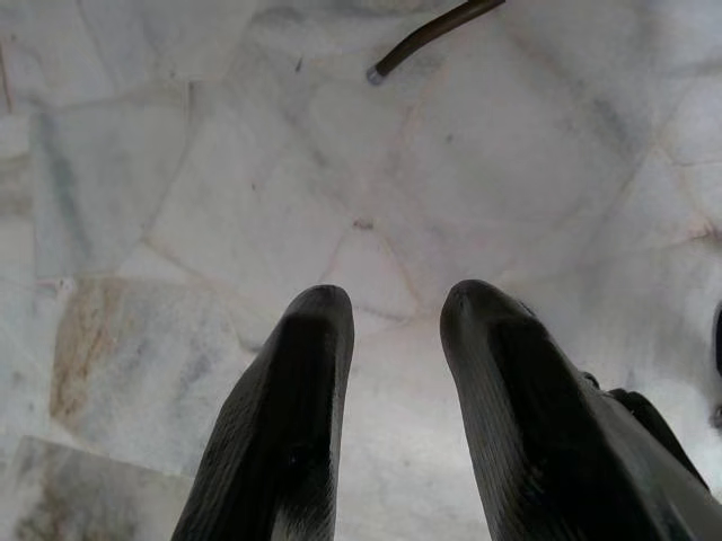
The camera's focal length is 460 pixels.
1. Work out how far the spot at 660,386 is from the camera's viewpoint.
23.8 in.
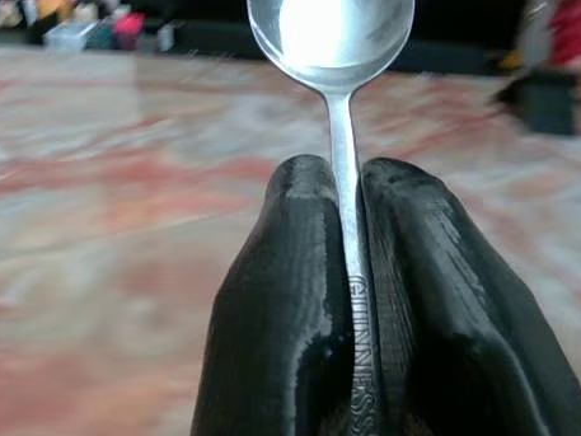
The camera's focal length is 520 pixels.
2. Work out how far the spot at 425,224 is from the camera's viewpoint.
2.8 in.
